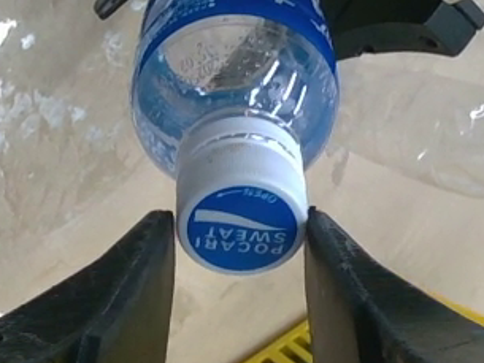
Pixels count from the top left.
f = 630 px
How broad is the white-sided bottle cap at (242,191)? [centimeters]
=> 2.9cm, roughly.
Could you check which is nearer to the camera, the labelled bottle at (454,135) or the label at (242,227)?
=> The label is closest.
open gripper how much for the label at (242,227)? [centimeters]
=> 2.4cm or so.
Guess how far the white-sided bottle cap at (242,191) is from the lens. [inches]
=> The white-sided bottle cap at (242,191) sits about 5.3in away.
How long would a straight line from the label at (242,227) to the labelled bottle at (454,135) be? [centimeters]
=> ~23.7cm
